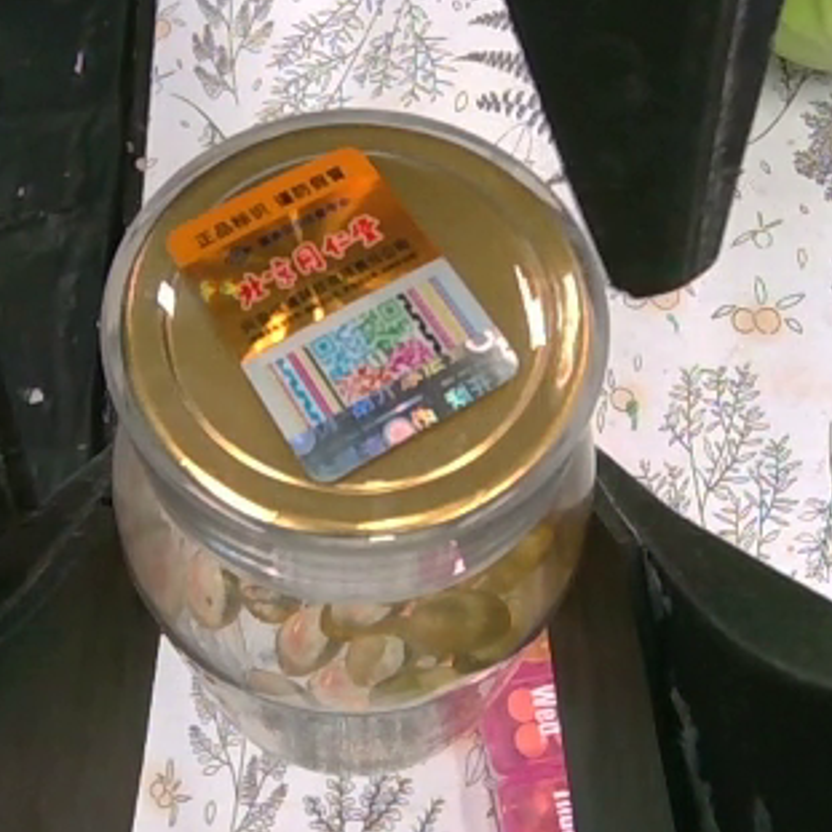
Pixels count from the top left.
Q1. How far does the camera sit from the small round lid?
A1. 3 inches

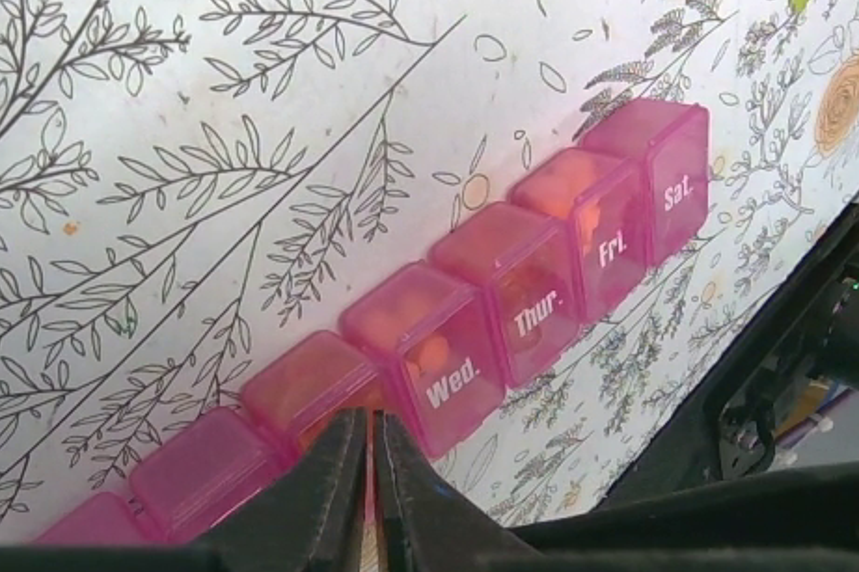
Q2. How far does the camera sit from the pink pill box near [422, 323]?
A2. 6 inches

